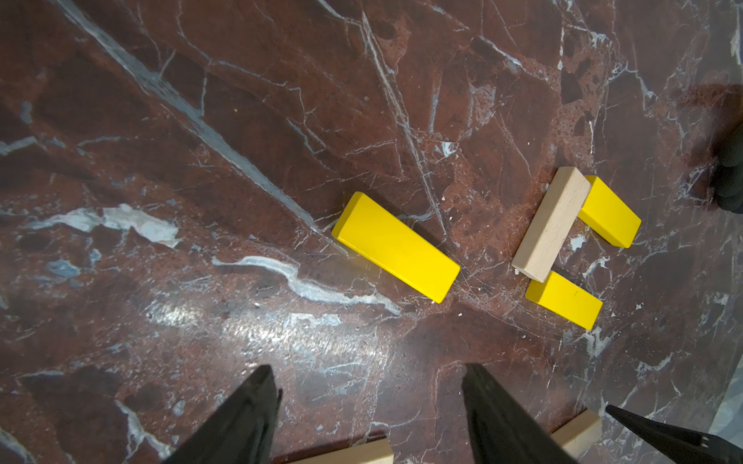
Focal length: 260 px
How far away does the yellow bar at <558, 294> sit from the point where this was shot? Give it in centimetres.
23.2 cm
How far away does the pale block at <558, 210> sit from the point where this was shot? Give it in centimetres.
21.3 cm
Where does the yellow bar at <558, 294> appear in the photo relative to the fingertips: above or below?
Above
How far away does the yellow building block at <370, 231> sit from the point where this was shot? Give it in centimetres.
15.7 cm
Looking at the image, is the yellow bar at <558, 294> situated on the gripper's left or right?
Right
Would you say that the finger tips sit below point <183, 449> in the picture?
No
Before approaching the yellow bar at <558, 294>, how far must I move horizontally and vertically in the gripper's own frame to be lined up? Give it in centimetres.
Right 16.8 cm, then down 6.4 cm
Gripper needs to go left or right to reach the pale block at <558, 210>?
Right
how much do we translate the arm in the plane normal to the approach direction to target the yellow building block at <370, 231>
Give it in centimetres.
Left 0.0 cm, then up 1.7 cm
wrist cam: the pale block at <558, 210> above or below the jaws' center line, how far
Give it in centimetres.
Up 0.6 cm
